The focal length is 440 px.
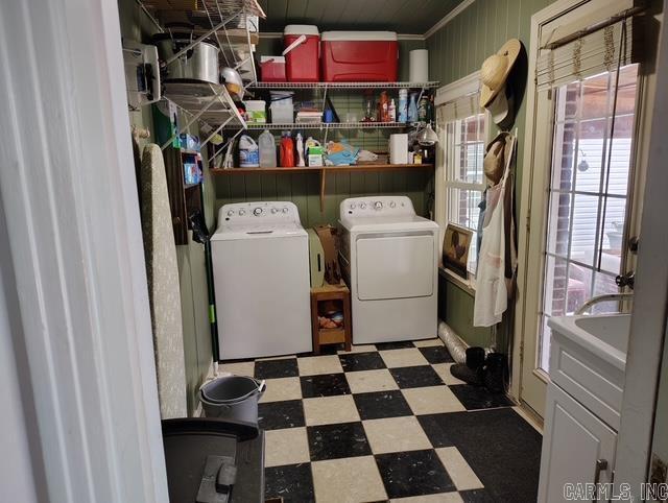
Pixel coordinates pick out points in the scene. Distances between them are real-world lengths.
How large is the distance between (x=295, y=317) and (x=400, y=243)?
949 millimetres

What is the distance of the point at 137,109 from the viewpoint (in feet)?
4.29

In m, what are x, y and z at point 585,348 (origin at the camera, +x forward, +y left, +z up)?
(1.22, -0.69, -0.27)

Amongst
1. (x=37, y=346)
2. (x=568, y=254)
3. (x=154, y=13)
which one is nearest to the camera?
(x=37, y=346)

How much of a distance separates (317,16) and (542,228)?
2239mm

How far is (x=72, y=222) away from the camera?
49cm

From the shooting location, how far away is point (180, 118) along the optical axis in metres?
2.13

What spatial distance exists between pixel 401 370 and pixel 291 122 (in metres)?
2.07

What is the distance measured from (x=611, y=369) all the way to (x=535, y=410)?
1383 mm

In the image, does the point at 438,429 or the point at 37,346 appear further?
the point at 438,429

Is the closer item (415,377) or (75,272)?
(75,272)

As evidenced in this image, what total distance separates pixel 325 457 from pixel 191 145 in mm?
1702

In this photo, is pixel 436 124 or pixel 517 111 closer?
pixel 517 111

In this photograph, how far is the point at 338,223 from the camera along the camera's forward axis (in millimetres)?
3838

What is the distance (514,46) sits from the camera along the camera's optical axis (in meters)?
2.32

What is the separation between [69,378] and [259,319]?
106 inches

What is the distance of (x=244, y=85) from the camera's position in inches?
121

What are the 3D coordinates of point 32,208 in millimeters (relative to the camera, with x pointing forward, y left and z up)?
(477, 324, 47)

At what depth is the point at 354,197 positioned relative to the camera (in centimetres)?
390

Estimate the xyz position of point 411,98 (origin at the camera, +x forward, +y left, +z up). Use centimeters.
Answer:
(364, -64, 126)

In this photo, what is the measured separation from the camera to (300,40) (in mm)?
3299

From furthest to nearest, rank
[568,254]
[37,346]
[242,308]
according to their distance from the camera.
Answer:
[242,308] > [568,254] > [37,346]

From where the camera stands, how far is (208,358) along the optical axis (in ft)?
9.61
